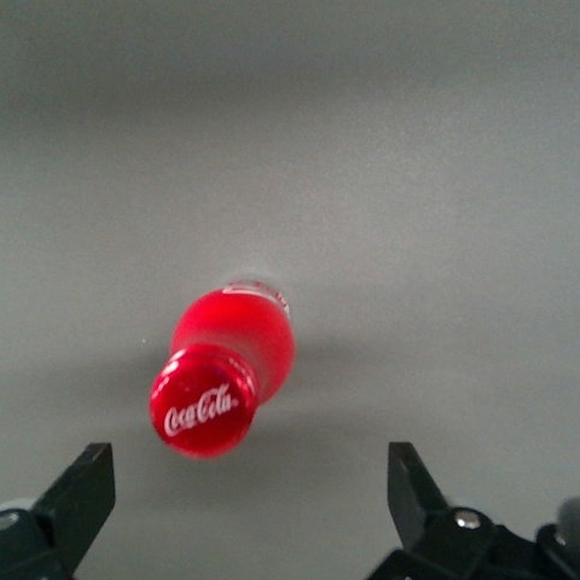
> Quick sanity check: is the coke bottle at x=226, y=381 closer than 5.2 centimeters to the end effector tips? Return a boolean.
true
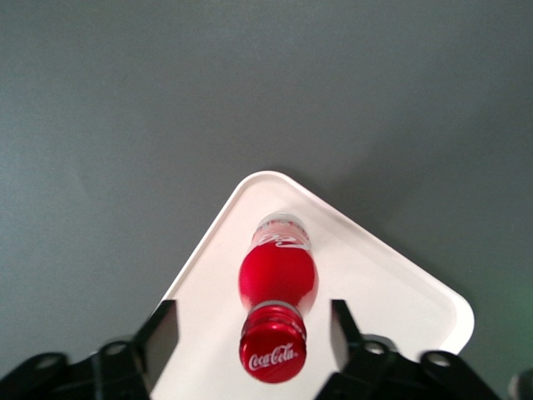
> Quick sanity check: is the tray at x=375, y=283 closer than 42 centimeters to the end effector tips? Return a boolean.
true
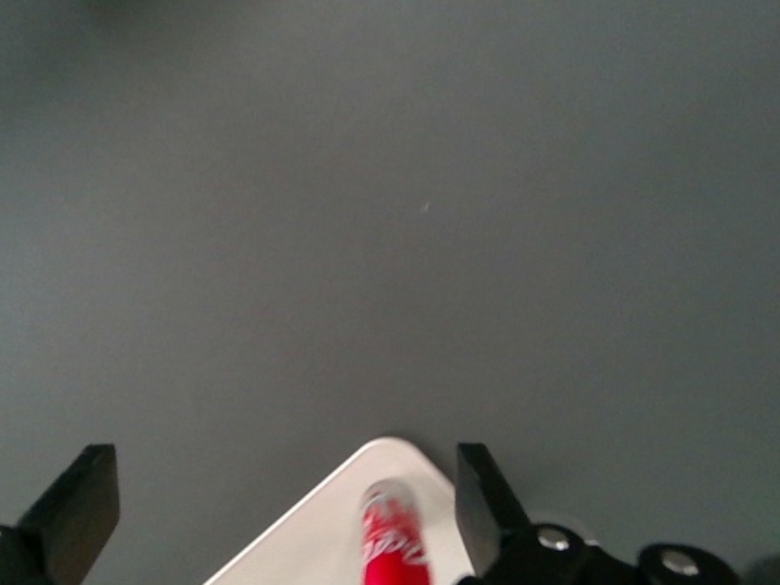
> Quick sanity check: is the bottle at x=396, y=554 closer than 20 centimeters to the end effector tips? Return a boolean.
false
